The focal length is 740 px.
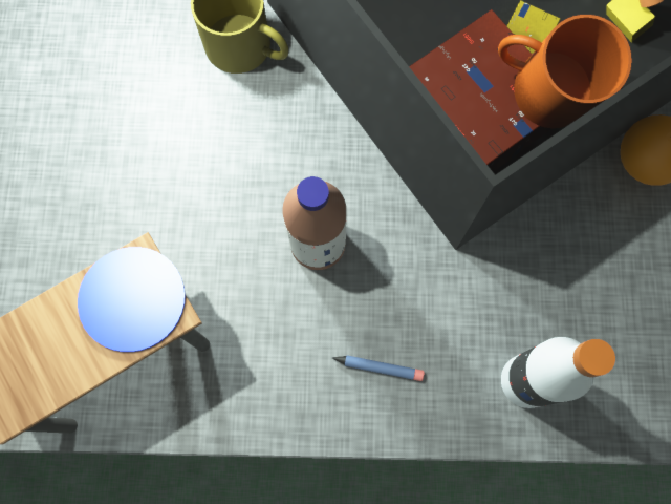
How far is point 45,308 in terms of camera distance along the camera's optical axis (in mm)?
704

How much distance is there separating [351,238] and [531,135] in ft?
0.786

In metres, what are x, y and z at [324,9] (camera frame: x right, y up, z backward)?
(-0.011, 0.253, -0.771)

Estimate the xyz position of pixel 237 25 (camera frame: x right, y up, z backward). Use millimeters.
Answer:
(-124, 286, -935)

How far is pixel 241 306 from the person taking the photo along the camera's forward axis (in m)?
0.848

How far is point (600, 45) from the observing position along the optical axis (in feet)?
2.519

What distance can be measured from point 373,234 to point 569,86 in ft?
0.916

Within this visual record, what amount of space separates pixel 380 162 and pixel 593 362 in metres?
0.387

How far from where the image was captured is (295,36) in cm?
92.7

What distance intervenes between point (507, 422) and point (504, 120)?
339 mm

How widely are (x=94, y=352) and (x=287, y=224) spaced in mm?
219

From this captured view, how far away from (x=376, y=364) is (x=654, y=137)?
403 mm

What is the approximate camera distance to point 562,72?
32.68 inches

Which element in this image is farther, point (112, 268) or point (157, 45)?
point (157, 45)

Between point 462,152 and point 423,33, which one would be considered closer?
point 462,152

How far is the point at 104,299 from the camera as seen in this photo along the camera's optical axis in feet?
2.304

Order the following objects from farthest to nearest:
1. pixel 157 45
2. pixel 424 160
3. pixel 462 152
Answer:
pixel 157 45 > pixel 424 160 > pixel 462 152

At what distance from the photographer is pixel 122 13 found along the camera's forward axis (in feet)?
3.099

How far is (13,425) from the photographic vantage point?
677 mm

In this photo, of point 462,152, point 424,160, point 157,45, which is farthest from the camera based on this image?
point 157,45

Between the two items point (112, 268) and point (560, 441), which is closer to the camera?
point (112, 268)

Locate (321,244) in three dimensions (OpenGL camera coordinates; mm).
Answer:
(-14, 8, -751)

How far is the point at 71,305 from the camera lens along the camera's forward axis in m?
0.705
